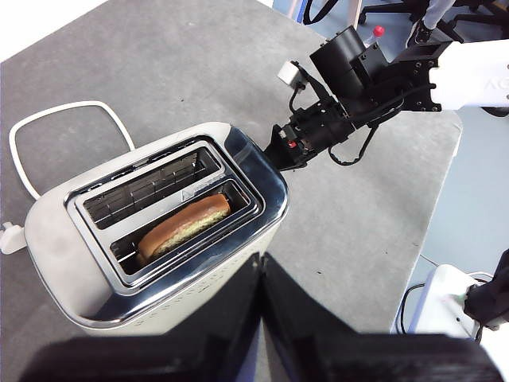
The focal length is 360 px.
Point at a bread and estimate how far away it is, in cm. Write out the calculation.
Pixel: (200, 215)
Edges: (138, 252), (226, 200)
Size in the image = √((226 − 138)² + (252 − 200)²) = 102 px
True size ≈ 10.1 cm
Depth = focal length × true size ÷ size in the image = 360 × 10.1 ÷ 102 = 35.6 cm
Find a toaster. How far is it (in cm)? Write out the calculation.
Pixel: (85, 227)
Edges: (48, 290), (280, 174)
Size in the image = √((280 − 48)² + (290 − 174)²) = 259 px
True size ≈ 25.1 cm
Depth = focal length × true size ÷ size in the image = 360 × 25.1 ÷ 259 = 34.9 cm
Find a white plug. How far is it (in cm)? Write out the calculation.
Pixel: (13, 242)
Edges: (13, 225), (13, 252)
Size in the image = 252 − 225 = 27 px
True size ≈ 3.6 cm
Depth = focal length × true size ÷ size in the image = 360 × 3.6 ÷ 27 = 48.0 cm
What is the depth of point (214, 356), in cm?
6.1
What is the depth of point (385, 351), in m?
0.053
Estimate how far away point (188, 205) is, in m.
0.378
